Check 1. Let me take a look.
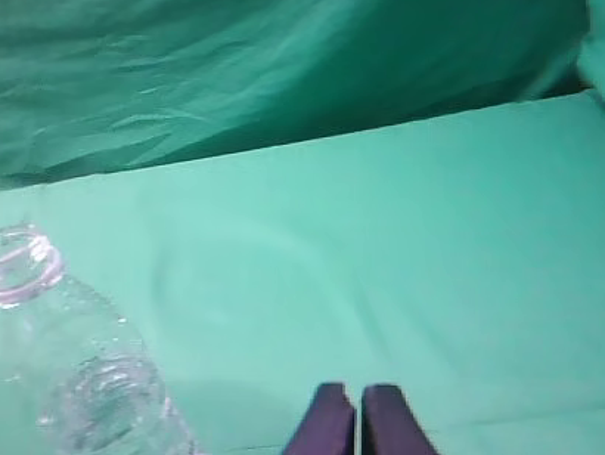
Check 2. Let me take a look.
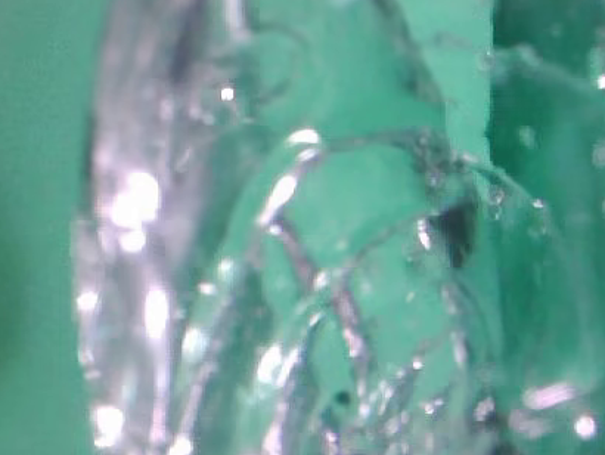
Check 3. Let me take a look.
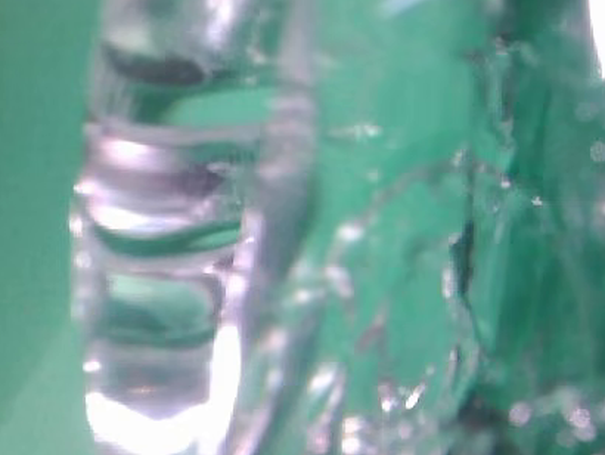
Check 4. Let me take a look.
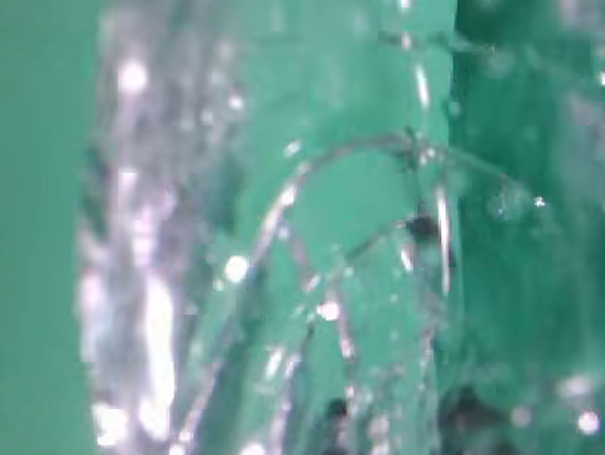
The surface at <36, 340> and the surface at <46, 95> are 5.9 cm apart.
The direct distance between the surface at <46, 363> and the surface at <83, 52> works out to 7.7 cm.
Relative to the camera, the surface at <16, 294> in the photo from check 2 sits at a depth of 16.9 cm.
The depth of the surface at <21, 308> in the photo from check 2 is 17.0 cm.
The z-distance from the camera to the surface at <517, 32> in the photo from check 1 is 62.6 cm.
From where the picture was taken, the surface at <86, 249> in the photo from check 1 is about 61.6 cm away.
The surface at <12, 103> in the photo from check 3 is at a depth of 16.8 cm.
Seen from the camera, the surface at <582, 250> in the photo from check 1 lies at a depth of 45.4 cm.
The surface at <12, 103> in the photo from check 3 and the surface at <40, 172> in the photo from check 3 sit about 1.9 cm from each other.
